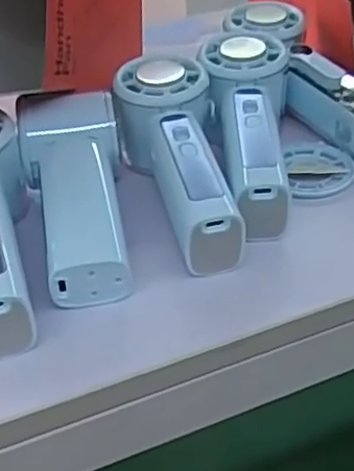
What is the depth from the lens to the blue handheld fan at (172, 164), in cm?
38.2
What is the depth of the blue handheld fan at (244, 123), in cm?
40.5
